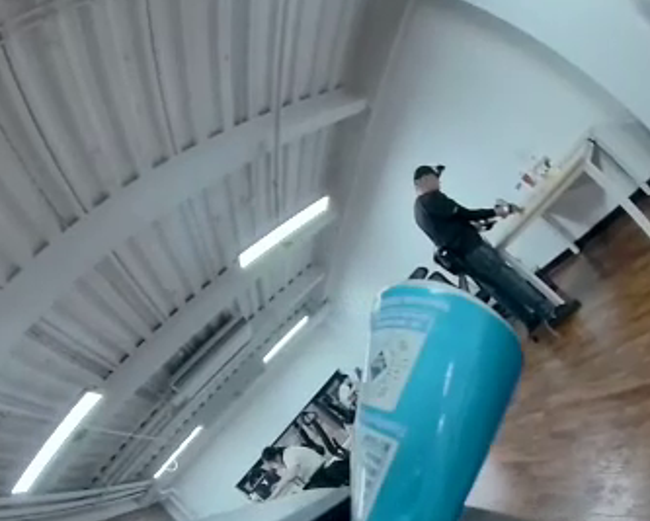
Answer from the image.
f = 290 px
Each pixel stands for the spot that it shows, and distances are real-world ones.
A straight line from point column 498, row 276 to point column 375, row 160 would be 2.13 metres long.
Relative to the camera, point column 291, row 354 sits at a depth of 5.25 metres.
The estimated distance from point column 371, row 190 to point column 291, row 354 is 3.17 metres.
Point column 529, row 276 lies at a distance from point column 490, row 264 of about 0.33 metres.
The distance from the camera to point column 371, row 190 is 3.93 metres.
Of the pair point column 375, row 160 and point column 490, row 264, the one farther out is point column 375, row 160.
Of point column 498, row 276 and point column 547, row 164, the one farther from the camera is point column 498, row 276.
